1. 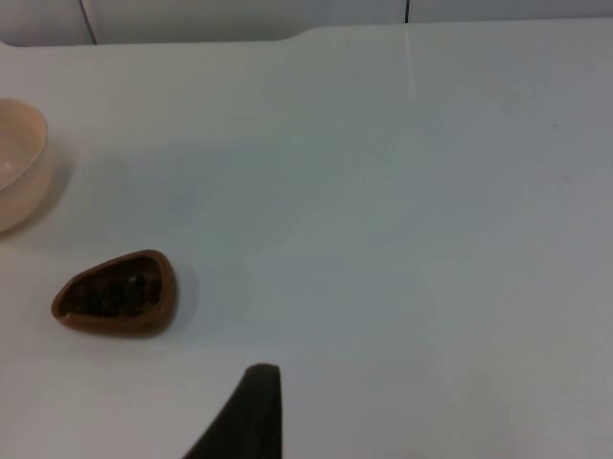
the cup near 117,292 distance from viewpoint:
46.5 centimetres
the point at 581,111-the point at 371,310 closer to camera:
the point at 371,310
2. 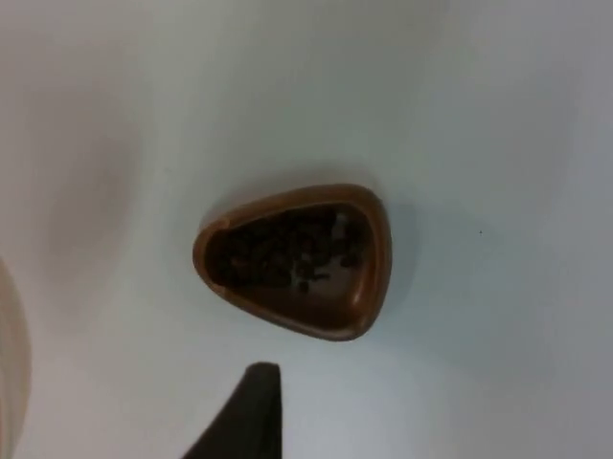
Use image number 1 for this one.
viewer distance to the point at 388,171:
55.6 centimetres
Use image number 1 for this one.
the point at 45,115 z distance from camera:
64.5 centimetres
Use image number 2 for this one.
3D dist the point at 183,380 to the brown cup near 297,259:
9.0 centimetres
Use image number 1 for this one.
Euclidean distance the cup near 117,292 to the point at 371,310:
20.2 centimetres
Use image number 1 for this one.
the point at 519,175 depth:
54.3 centimetres
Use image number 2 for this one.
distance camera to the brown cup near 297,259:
28.8 centimetres
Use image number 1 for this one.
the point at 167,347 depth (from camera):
44.6 centimetres
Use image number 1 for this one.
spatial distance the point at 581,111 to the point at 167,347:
46.7 centimetres
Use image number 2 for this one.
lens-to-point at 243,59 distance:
29.1 centimetres
